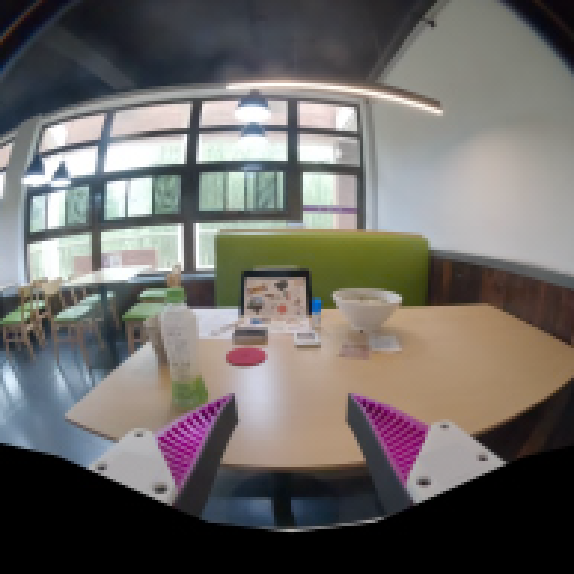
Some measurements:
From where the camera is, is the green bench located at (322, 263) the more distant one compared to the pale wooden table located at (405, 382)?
yes

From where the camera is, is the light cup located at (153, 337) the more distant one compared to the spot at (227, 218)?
no

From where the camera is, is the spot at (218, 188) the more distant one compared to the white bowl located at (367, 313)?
yes

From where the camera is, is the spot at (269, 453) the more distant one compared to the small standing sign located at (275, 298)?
no

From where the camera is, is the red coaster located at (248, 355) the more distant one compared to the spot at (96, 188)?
no

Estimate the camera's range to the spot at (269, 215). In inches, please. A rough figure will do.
roughly 129 in

